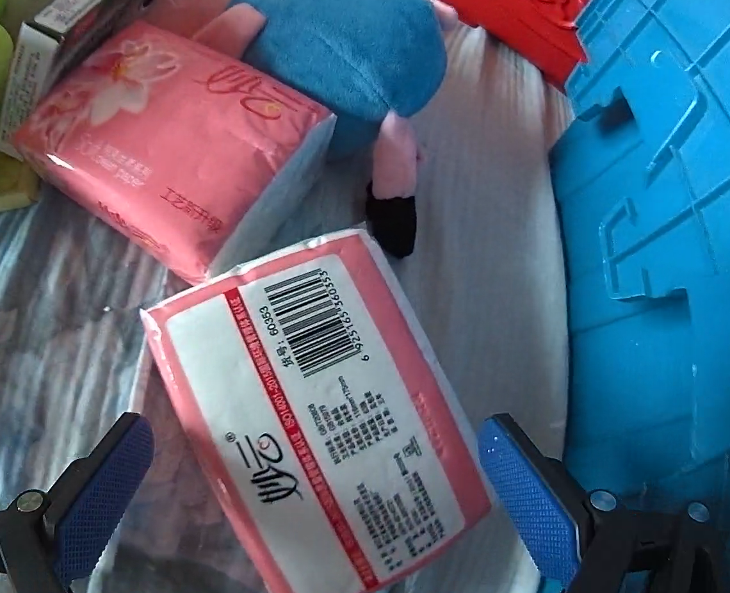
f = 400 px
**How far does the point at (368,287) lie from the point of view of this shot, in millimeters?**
~129 millimeters

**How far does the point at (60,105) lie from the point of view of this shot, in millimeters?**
~107 millimeters

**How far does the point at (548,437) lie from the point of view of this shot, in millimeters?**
~202 millimeters

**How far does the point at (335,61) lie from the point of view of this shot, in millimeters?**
~157 millimeters

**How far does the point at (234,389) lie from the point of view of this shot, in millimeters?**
~103 millimeters

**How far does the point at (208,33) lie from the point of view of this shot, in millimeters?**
~146 millimeters

